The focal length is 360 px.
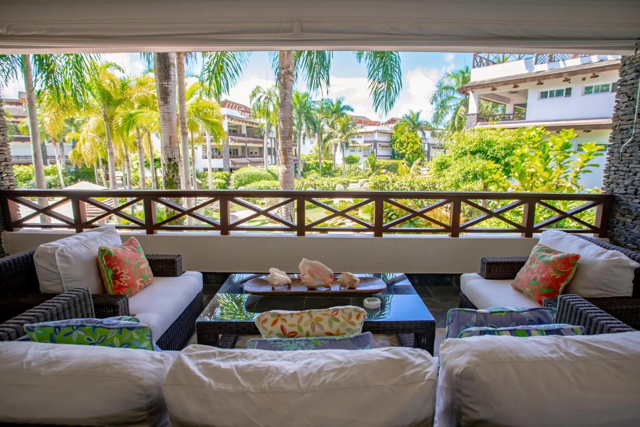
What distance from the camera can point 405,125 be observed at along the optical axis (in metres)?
26.3

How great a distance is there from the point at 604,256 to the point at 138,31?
390 cm

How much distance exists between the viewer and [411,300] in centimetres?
243

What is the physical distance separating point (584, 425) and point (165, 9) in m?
3.73

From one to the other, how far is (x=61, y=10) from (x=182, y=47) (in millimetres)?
1052

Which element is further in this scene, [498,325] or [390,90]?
[390,90]

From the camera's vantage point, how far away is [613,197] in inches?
145

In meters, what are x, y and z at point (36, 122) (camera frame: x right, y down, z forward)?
(-5.50, -1.77, 7.17)

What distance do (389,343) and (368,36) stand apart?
8.11 feet

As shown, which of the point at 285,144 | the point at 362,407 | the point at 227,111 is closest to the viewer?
the point at 362,407

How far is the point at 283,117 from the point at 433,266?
3.70 m

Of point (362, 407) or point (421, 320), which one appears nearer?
point (362, 407)

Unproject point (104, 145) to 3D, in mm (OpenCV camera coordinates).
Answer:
(-10044, -3161, 17132)

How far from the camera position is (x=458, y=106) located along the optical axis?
73.1ft

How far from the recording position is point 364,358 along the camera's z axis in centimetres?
99

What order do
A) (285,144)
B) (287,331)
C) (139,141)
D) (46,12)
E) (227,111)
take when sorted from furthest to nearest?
1. (227,111)
2. (139,141)
3. (285,144)
4. (46,12)
5. (287,331)

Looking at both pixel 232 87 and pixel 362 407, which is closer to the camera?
pixel 362 407

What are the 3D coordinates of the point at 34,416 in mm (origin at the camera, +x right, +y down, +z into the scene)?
(-725, 515, 935)

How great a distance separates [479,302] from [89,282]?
2619 millimetres

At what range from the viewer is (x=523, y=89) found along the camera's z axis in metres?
12.0

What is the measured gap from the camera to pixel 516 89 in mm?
12144

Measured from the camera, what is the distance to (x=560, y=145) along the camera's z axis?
209 inches

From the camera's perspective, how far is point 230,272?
388 cm
